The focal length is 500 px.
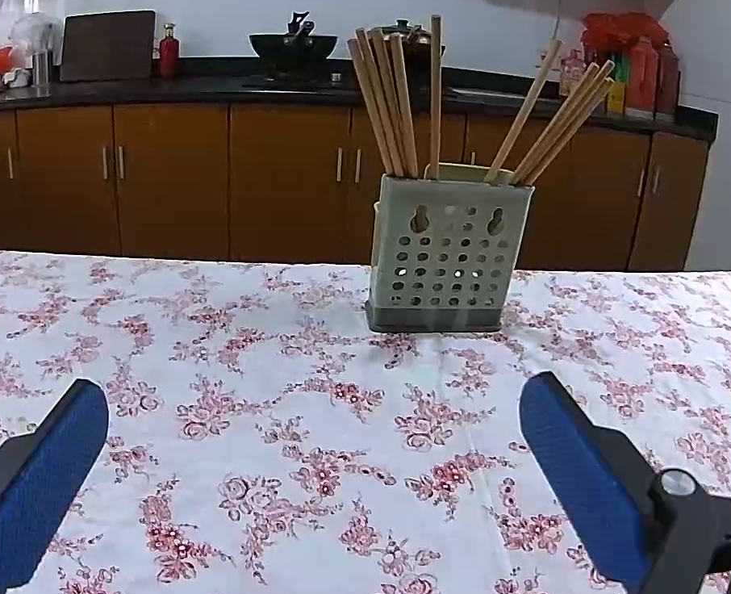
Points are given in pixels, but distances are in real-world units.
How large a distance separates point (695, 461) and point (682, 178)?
1872 mm

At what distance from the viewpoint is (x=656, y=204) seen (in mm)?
1750

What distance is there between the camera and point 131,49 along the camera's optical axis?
1.67 metres

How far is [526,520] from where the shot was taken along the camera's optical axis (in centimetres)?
26.5

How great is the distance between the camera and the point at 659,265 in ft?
6.20

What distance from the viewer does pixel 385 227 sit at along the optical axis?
1.342 feet

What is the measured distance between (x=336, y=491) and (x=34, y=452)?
8.80 inches

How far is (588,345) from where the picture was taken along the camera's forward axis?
456mm

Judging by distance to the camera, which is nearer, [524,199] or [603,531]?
[603,531]

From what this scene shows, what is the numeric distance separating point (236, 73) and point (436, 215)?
5.700 feet

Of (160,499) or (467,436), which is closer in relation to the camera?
(160,499)

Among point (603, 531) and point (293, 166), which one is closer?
point (603, 531)

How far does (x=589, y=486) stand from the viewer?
0.277 ft

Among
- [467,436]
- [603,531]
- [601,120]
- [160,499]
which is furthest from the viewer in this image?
[601,120]

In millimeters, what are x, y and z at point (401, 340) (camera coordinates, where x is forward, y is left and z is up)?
(442, -32, -39)

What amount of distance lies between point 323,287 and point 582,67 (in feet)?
6.65

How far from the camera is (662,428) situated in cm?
33.9

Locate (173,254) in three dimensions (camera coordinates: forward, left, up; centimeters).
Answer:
(158.2, 64.1, 13.5)

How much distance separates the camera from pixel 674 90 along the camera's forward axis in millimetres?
1775

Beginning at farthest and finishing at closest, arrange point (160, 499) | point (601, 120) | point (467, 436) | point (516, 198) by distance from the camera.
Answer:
point (601, 120), point (516, 198), point (467, 436), point (160, 499)

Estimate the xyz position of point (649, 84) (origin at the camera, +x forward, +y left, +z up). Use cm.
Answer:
(171.6, -123.1, 84.4)

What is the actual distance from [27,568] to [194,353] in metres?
0.33
